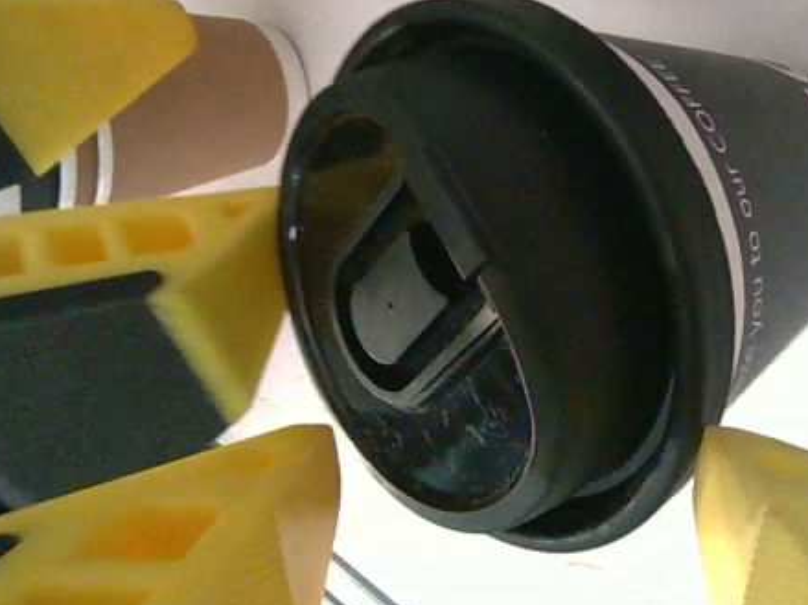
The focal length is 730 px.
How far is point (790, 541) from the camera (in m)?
0.064
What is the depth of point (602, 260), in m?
0.087
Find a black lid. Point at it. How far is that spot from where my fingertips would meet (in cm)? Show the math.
Where the fingertips would meet: pixel (516, 460), depth: about 9.4 cm
Black lid: pixel (418, 304), depth: about 10.4 cm
Forward = object depth - fingertip depth = 10.4 - 9.4 = 1.0 cm
Right of the fingertips: about -1.4 cm
Down from the fingertips: about -1.9 cm
Straight-line distance = sqrt(forward^2 + right^2 + down^2) = sqrt(1.0^2 + (-1.4)^2 + (-1.9)^2) = 2.6 cm
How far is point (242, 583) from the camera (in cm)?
6.4
